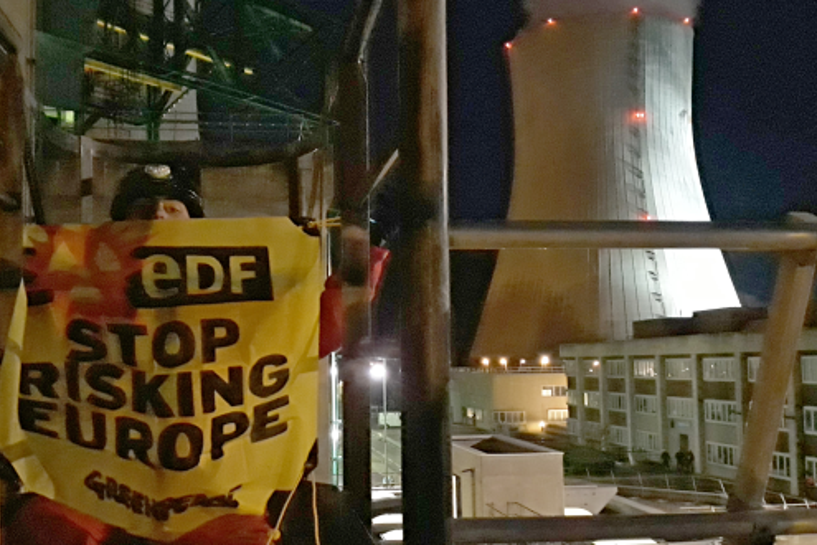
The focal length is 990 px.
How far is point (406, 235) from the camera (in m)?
1.99
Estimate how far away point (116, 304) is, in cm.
235.4
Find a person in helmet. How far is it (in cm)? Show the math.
Location: (155, 195)
Edge pixels: (114, 195), (202, 199)
Size in the image = √((202 - 114)² + (199 - 195)²) = 88 px
True size ≈ 24.4 cm
Depth = focal length × true size / size in the image = 990 × 24.4 / 88 = 274.5 cm
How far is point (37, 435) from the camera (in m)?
2.32
